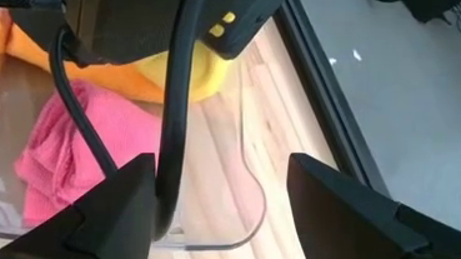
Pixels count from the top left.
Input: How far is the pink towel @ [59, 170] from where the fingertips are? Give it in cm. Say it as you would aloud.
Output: Eighteen centimetres.
